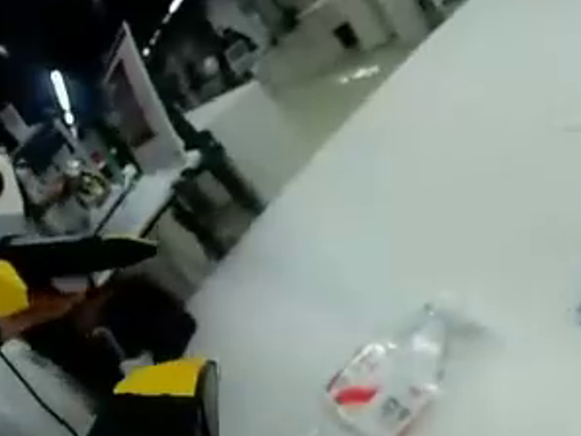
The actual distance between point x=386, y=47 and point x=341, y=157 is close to 3.81 m.
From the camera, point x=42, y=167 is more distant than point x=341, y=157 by 3.26 m.
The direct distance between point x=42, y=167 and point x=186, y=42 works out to 2.43 m.
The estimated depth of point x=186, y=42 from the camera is 4.97 m.
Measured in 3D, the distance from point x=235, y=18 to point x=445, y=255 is 5.39 m.
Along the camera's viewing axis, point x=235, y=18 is 4.98 m out.
